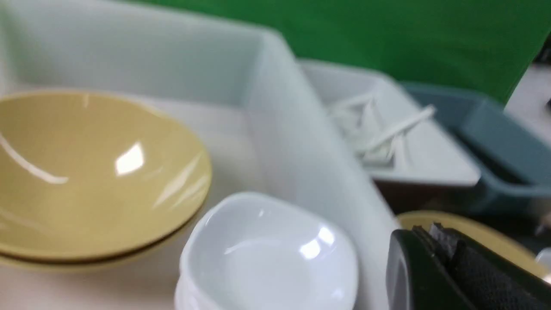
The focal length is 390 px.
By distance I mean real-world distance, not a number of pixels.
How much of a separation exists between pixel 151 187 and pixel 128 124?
3.32 inches

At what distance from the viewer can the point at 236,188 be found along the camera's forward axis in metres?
0.490

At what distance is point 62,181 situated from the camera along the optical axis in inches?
15.23

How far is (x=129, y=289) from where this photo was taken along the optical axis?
359 mm

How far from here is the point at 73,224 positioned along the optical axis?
36.1cm

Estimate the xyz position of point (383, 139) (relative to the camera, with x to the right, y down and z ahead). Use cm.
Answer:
(17.3, -3.3, 63.3)

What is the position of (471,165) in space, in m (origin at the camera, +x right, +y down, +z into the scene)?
(0.266, 0.008, 0.534)

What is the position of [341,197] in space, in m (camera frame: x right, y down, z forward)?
(0.058, 0.035, 0.353)

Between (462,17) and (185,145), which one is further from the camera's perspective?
(462,17)

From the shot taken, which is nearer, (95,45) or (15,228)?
(15,228)

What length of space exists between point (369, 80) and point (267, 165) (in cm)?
29.8

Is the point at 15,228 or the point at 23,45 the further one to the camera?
the point at 23,45

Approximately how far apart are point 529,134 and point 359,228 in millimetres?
559

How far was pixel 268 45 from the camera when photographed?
592 millimetres

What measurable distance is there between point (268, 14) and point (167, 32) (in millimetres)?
166

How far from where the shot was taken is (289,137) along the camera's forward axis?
473mm

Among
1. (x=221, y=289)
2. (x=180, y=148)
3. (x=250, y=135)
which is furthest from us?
(x=250, y=135)

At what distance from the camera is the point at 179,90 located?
62.0cm

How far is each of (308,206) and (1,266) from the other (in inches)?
11.30

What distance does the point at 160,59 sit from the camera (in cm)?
60.2

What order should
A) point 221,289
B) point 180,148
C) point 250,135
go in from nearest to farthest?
point 221,289 → point 180,148 → point 250,135

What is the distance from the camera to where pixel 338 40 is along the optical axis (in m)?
0.703

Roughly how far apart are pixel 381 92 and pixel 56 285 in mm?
574
